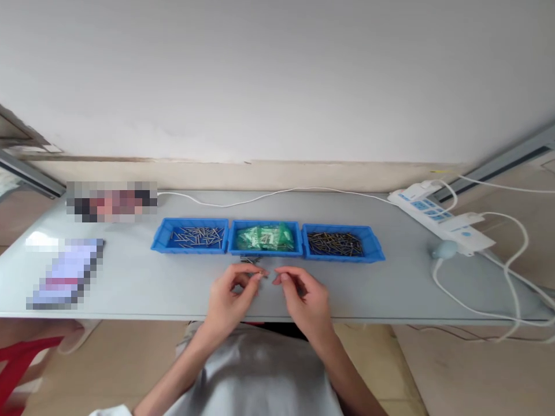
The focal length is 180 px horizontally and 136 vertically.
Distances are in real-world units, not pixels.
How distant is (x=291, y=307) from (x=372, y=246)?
0.235 meters

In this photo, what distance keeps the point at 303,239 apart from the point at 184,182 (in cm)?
35.3

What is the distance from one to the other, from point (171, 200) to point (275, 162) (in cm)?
30.7

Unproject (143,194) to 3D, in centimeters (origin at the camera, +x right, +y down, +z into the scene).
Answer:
(-33.2, -4.5, 40.3)

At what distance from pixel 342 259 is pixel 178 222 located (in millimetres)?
370

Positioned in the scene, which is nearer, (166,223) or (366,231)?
(166,223)

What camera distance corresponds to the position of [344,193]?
1.859 feet

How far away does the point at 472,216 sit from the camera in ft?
1.475

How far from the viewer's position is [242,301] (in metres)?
0.272

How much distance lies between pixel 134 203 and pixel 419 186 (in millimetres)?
714

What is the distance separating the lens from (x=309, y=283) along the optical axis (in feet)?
0.980

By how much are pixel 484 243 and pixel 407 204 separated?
0.173 metres

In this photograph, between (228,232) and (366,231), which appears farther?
(366,231)

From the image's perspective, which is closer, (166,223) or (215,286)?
(215,286)

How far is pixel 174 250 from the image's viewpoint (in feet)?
1.162

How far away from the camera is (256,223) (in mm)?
406

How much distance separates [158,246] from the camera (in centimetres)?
33.8

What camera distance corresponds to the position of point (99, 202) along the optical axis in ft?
1.137

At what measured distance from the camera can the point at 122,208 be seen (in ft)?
1.230

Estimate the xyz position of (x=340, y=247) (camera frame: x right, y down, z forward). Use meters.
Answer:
(0.133, 0.114, 0.419)

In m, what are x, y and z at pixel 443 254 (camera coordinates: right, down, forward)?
(0.331, 0.125, 0.423)
